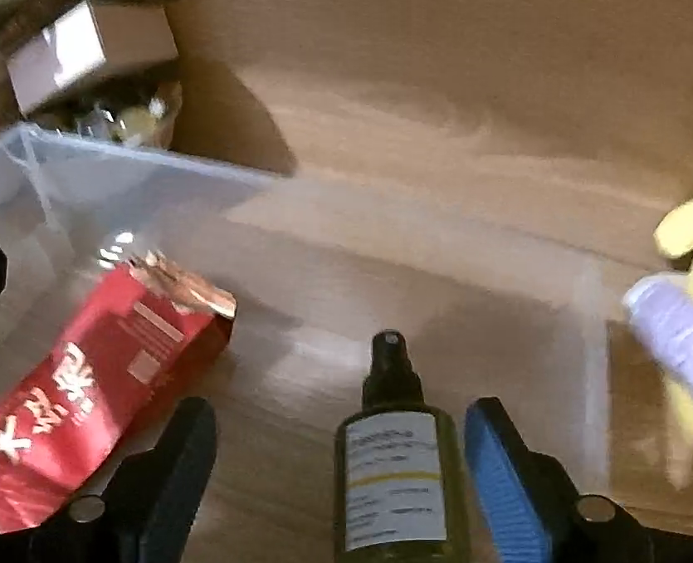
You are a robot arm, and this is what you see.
[request] Is the bin @ (591, 327) nearer to the point the photo was taken from than the spot at (380, 17)?
[reply] Yes
[request] Any idea how far the bin @ (591, 327) is from the spot at (380, 17)?
[reply] 18.0 cm
[request] what is distance between the dark green spray bottle @ (399, 477) and the spot at (461, 164)
[reply] 18.8 cm
